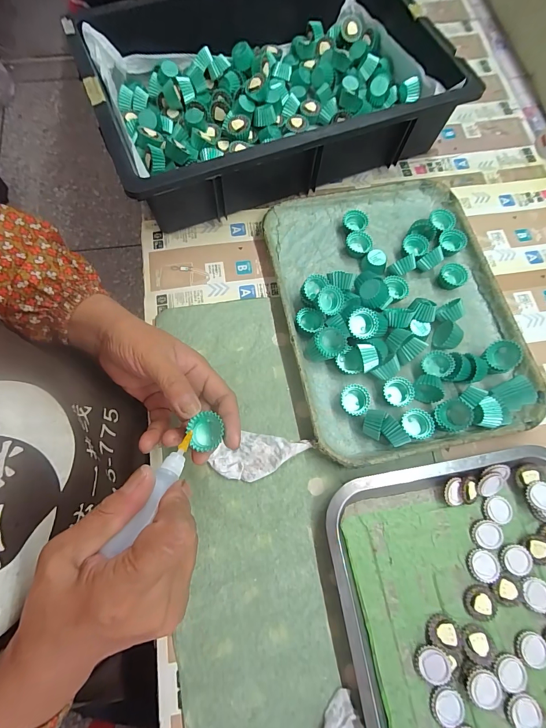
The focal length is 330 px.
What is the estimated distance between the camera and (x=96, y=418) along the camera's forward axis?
0.298 metres

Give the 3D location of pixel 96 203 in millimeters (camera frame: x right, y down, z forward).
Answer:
(-752, -679, 1396)

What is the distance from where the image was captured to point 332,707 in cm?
27.4

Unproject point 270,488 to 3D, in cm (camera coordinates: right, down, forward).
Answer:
(-0.2, 13.0, 33.5)

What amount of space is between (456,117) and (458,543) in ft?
1.986

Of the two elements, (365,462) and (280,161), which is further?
(280,161)

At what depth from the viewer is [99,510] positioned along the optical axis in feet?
0.645

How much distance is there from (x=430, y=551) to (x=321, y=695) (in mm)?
158

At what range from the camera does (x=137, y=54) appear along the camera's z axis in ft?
1.549

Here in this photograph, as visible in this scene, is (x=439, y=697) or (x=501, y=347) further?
(x=501, y=347)

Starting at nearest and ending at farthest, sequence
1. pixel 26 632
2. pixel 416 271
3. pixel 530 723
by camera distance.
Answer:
pixel 26 632 → pixel 530 723 → pixel 416 271

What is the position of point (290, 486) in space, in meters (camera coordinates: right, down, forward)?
(0.017, 0.127, 0.337)

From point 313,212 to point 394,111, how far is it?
0.134 m

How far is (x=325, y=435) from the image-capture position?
34.0 centimetres

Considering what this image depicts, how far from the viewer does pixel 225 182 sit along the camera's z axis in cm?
37.0

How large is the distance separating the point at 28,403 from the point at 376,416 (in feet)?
0.983

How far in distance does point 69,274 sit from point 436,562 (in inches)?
17.57

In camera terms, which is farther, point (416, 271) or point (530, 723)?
point (416, 271)

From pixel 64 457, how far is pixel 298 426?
8.55 inches

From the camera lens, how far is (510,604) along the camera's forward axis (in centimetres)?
30.6

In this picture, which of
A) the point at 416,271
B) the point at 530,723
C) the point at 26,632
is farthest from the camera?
the point at 416,271

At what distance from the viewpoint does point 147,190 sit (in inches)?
13.32

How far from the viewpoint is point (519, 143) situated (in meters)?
0.512
